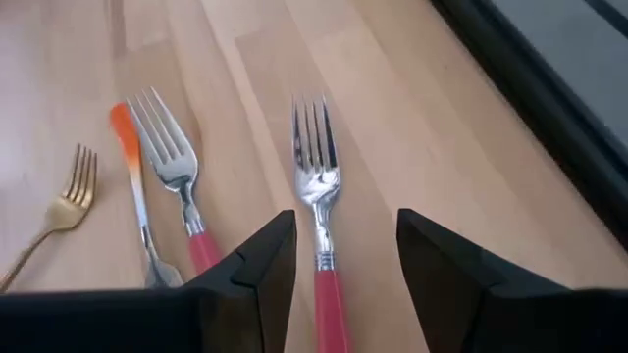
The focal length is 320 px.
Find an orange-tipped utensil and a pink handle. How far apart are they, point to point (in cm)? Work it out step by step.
Orange-tipped utensil: at (162, 276), depth ≈ 17.7 cm
Pink handle: at (330, 317), depth ≈ 15.7 cm
Offset across the image ≈ 9.3 cm
Depth offset = 17.7 - 15.7 = 2.0 cm
Total distance = √(offset across the image² + depth offset²) = √(9.3² + 2.0²) = 9.5 cm
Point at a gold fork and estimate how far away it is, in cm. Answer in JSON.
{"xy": [66, 212], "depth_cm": 20.0}
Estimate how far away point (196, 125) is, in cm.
21.9
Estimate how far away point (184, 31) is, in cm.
25.7
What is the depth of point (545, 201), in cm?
17.4
